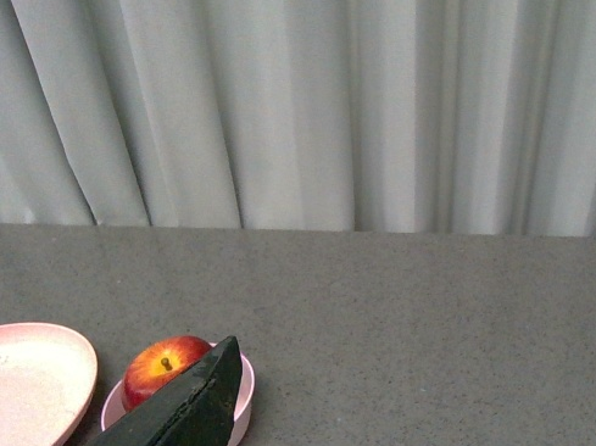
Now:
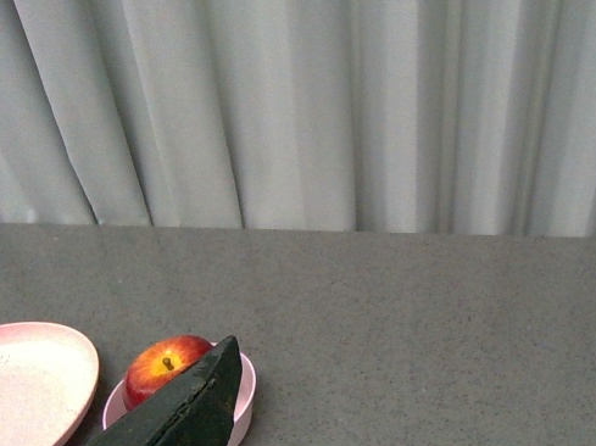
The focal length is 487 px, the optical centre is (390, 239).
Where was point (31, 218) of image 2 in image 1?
[29, 219]
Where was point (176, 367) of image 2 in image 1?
[174, 367]
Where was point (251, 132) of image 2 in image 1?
[250, 132]
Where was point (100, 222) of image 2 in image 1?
[98, 222]
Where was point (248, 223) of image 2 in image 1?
[246, 223]
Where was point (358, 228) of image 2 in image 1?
[357, 228]
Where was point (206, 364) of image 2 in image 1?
on the gripper
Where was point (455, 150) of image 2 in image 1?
[453, 150]
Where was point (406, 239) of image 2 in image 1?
[405, 239]
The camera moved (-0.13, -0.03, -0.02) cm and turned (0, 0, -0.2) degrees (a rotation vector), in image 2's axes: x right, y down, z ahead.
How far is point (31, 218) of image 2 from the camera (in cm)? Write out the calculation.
Match in image 1: (29, 219)
Lens distortion: small
Corrected for the turn = (29, 219) rotated by (0, 0, 0.2) degrees = (29, 218)
Disparity in x = 29 - 31 = -2 px, too small to triangulate
Depth by eye: about 75.7 cm
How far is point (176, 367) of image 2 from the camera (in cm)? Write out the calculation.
Match in image 1: (174, 367)
Lens distortion: small
Corrected for the turn = (174, 367) rotated by (0, 0, 0.2) degrees = (174, 366)
Disparity in x = 174 - 176 = -2 px, too small to triangulate
Depth by eye: about 36.1 cm
